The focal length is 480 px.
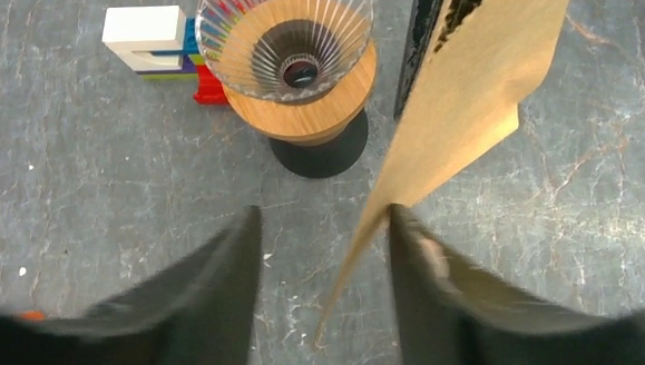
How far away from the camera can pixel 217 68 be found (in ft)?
0.854

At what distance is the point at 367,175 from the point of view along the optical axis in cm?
43.0

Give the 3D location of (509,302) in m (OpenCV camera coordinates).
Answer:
(0.031, 0.019, 0.079)

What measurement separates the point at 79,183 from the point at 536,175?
416mm

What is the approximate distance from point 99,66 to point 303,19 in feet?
0.911

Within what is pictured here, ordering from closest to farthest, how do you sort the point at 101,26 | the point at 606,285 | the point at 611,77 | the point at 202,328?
the point at 202,328
the point at 606,285
the point at 611,77
the point at 101,26

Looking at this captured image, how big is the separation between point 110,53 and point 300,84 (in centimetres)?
26.8

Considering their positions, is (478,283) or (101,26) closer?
(478,283)

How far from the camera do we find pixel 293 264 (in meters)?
0.419

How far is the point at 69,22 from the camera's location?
49.7 centimetres

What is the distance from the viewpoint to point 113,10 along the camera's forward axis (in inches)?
15.86

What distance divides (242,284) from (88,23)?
0.480 metres

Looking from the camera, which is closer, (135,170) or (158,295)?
(158,295)

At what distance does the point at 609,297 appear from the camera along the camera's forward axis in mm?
388

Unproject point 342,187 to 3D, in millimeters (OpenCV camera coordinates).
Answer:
(18, 4, 429)

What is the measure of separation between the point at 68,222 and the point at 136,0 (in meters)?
0.235

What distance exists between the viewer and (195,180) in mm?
445

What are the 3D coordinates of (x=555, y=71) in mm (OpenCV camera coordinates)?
(214, -102, 432)

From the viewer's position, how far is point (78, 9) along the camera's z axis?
0.500 meters

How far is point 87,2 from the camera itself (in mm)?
501

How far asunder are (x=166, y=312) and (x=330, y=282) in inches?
13.62

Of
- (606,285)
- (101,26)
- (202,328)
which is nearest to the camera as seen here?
(202,328)

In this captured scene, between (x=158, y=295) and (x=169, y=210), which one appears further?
(x=169, y=210)
